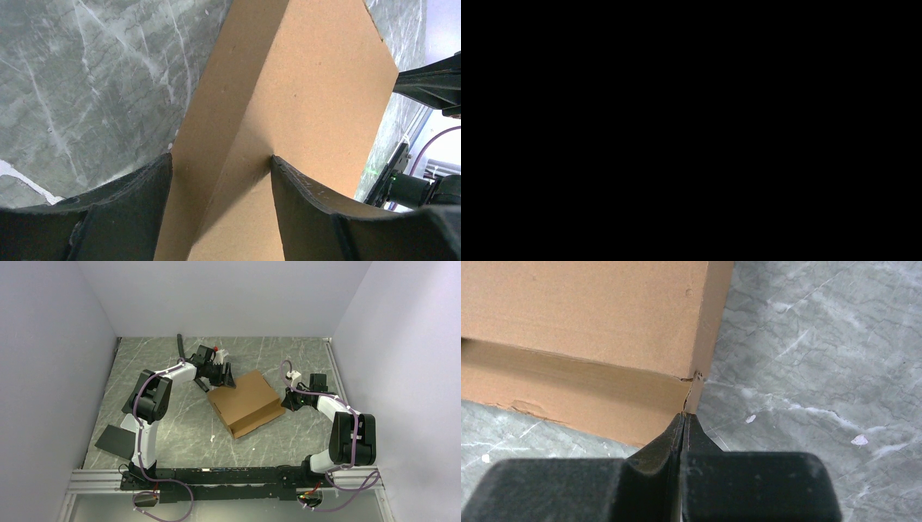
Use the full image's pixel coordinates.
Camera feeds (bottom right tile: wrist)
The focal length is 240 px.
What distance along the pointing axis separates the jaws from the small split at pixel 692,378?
0.007 m
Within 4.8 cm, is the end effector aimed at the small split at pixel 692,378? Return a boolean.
true
